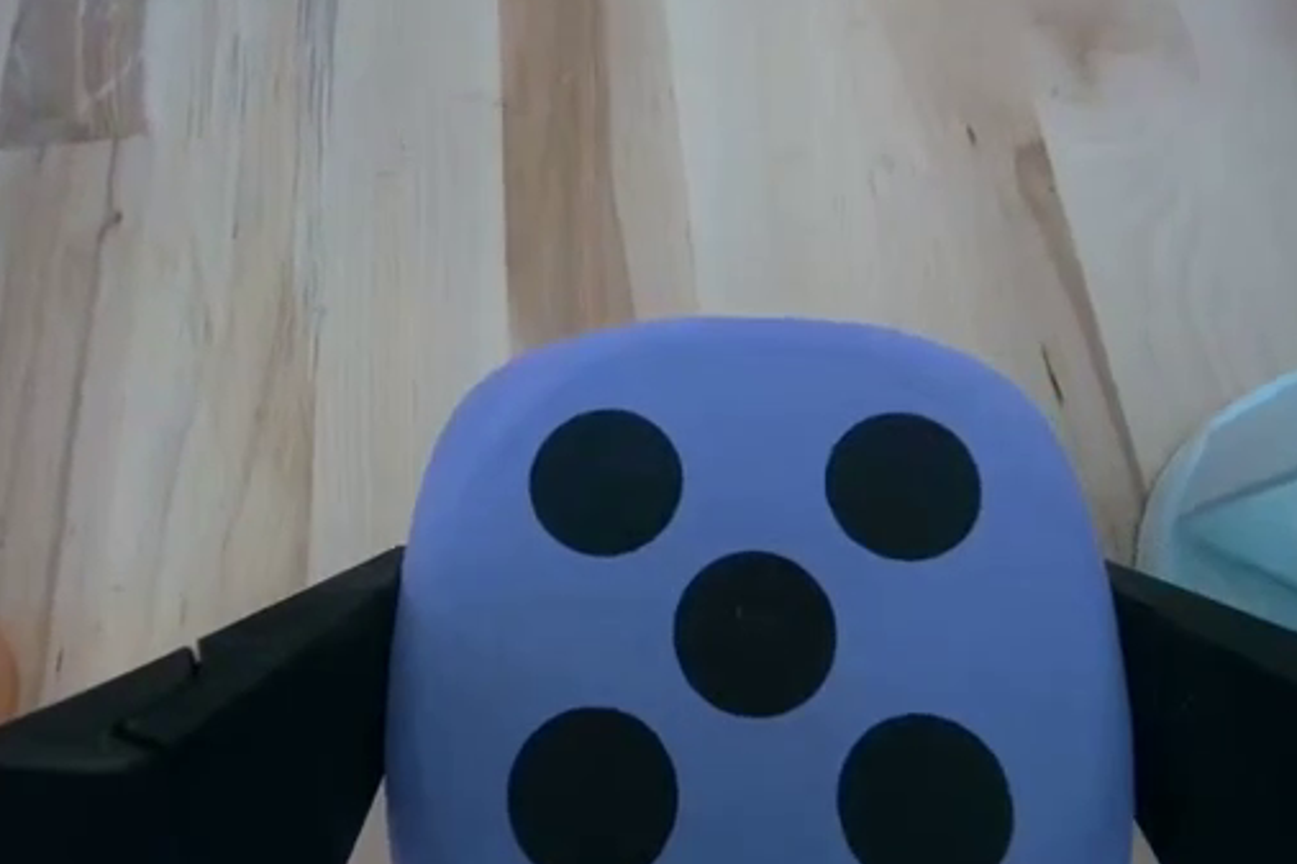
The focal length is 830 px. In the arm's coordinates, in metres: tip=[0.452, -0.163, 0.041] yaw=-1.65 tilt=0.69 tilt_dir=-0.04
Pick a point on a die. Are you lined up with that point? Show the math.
Die: at (754, 670)
Going straight down, the gripper lands at: (744, 580)
Offset right in the picture ≈ -0.001 m
Offset up in the picture ≈ -0.013 m
Picture right, in the arm's axes = (cos(yaw), sin(yaw)) = (cos(-1.65), sin(-1.65)) = (-0.079, -0.997)
Picture up, in the arm's axes = (-sin(yaw), cos(yaw)) = (0.997, -0.079)
Move = offset right × picture right + offset up × picture up = -0.001 × (-0.079, -0.997) + (-0.013) × (0.997, -0.079) = (-0.013, 0.002) m
Goal = tip + move = (0.452, -0.163) + (-0.013, 0.002) = (0.439, -0.161) m
Length of the move = √((-0.013)² + 0.002²) = 0.013 m
Lined up (within 0.02 m)? 0.013 < 0.02, so yes
